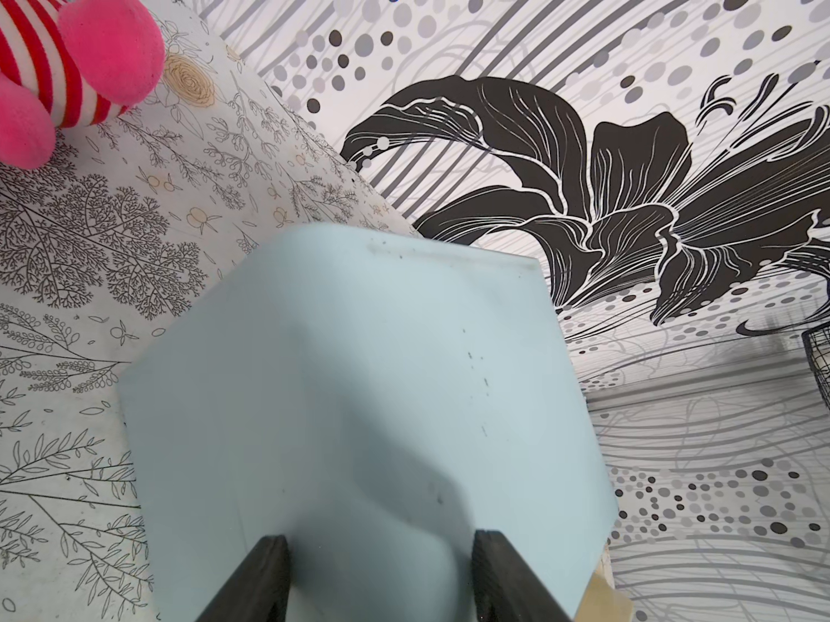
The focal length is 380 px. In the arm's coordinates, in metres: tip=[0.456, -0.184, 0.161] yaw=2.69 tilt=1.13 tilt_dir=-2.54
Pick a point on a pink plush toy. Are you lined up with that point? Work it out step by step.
Pink plush toy: at (36, 65)
Going straight down, the gripper lands at: (375, 548)
Offset right in the image ≈ -0.105 m
Offset up in the image ≈ 0.168 m
Image right, in the arm's axes = (cos(yaw), sin(yaw)) = (cos(2.69), sin(2.69)) = (-0.900, 0.436)
Image up, in the arm's axes = (-sin(yaw), cos(yaw)) = (-0.436, -0.900)
Move = offset right · image right + offset up · image up = -0.105 · (-0.900, 0.436) + 0.168 · (-0.436, -0.900) = (0.021, -0.197) m
New position = tip + move = (0.456, -0.184) + (0.021, -0.197) = (0.477, -0.381) m
Distance to move = √(0.021² + (-0.197)²) = 0.198 m
Lined up (within 0.02 m)? 0.198 ≥ 0.02, so no
